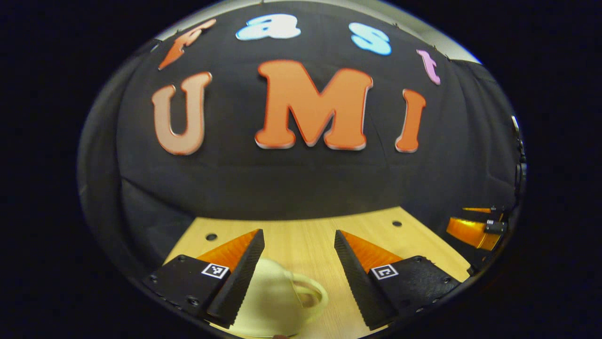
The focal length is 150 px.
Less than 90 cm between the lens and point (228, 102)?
Yes
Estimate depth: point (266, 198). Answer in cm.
About 56.3 cm from the camera.
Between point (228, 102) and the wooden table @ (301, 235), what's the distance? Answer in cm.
Straight line: 61.9 cm.
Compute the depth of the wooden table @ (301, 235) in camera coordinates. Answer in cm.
Close to 58.8 cm.
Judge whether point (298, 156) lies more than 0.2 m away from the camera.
Yes
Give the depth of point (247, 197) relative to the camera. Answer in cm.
The depth is 55.5 cm.
